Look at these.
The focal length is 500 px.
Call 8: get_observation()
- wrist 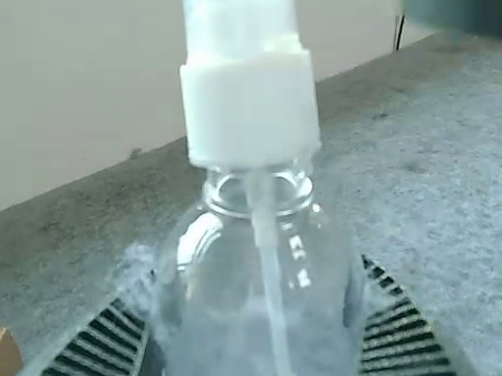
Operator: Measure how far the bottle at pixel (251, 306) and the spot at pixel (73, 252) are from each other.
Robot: Approx. 12.3 in.
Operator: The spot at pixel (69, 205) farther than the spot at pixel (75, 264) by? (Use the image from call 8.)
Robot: Approx. 2.9 in.
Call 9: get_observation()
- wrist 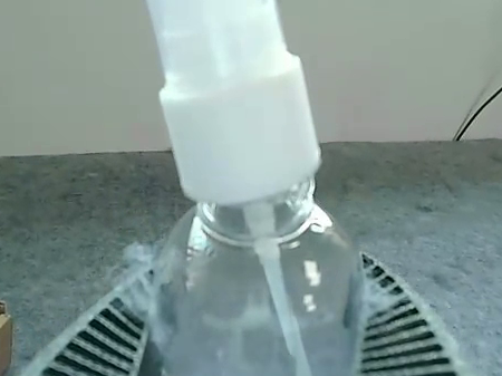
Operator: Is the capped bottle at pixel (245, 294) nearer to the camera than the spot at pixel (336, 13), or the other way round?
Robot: The capped bottle at pixel (245, 294).
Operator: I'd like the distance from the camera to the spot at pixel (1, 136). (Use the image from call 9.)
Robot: Approx. 16.7 in.
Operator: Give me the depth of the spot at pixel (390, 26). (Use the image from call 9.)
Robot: Approx. 22.1 in.
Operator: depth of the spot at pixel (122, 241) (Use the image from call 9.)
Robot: Approx. 15.0 in.
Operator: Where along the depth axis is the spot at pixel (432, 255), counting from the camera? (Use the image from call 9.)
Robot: Approx. 18.1 in.
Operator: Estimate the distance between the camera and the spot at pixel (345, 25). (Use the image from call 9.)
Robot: Approx. 21.0 in.
